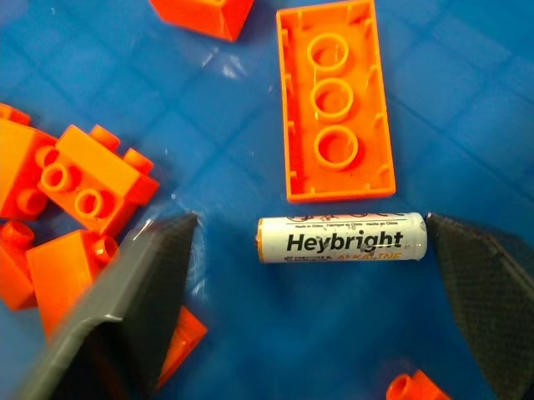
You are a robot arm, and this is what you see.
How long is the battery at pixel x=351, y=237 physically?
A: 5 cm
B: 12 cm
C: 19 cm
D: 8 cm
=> A
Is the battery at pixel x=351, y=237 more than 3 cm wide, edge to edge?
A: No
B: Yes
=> A
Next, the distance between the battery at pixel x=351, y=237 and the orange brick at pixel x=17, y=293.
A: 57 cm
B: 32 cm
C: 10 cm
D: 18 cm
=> C
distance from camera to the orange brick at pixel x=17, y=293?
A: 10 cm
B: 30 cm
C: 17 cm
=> A
